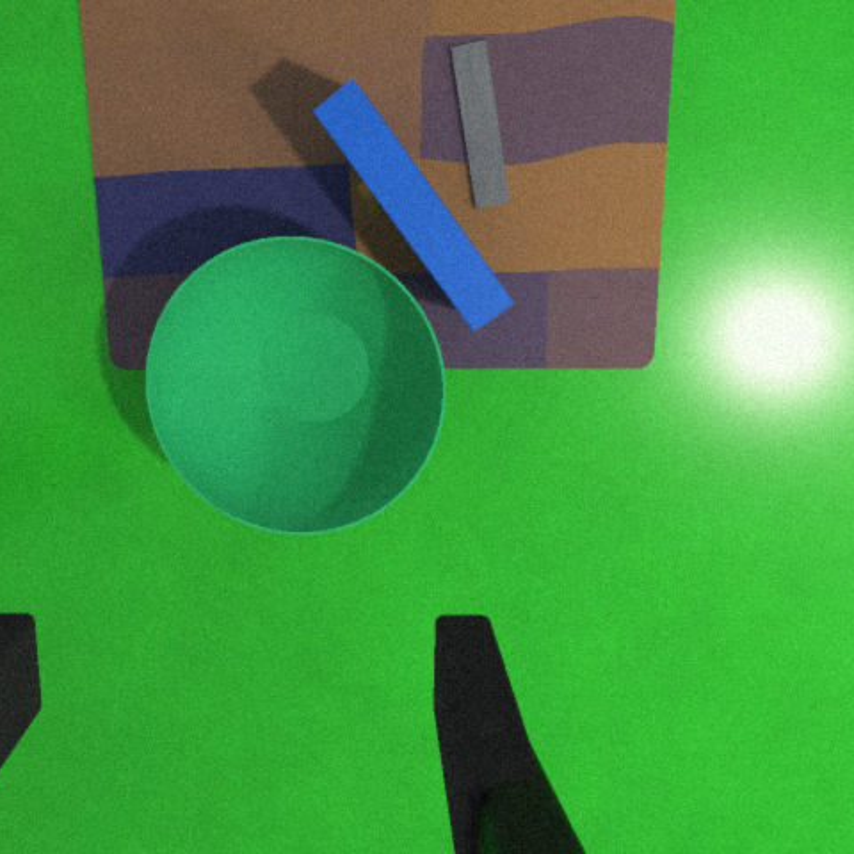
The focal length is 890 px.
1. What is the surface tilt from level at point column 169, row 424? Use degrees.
76 deg
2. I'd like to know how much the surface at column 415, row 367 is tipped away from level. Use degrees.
53 deg
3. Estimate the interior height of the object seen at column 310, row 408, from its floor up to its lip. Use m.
0.059 metres
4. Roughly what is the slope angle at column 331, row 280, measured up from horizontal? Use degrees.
48 deg
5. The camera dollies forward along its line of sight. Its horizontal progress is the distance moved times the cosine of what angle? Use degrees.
76 deg
